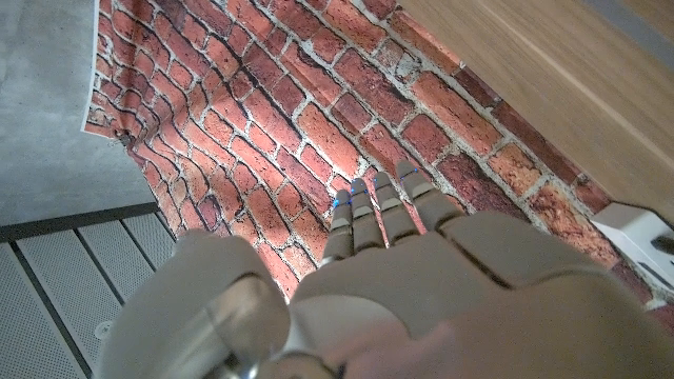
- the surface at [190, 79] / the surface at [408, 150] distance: 737 millimeters
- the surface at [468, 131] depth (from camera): 450 millimeters
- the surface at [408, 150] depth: 474 millimeters
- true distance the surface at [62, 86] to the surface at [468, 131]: 1263 millimeters
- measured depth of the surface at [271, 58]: 595 millimeters
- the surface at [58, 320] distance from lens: 977 millimeters
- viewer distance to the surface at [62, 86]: 808 millimeters
